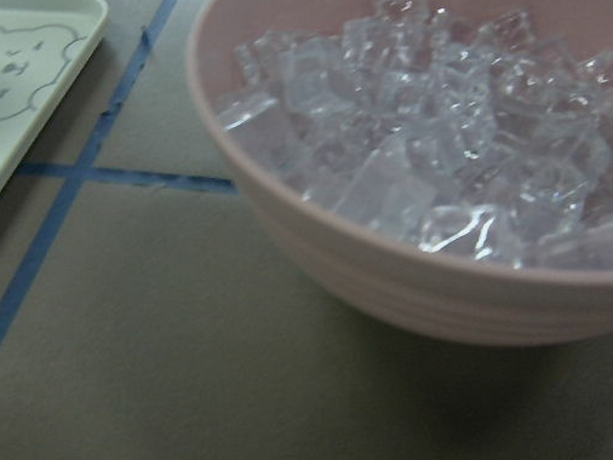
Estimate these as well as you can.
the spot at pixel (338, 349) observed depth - 8.7 inches
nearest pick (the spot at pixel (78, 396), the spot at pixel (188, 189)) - The spot at pixel (78, 396)
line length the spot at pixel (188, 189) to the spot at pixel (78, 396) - 4.3 inches
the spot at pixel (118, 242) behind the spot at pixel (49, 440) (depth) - 2.2 inches
